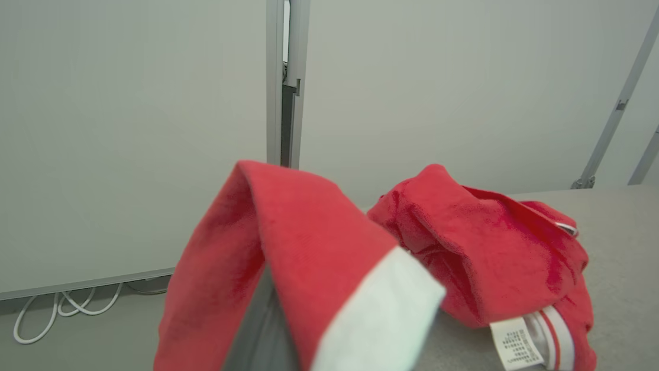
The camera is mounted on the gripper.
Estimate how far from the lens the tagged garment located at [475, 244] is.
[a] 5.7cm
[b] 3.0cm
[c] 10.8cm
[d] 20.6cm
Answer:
[d]
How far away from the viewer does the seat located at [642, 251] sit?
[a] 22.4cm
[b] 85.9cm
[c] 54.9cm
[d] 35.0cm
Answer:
[d]
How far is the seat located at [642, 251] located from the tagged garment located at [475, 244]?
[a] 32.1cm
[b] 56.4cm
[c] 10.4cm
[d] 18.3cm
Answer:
[a]
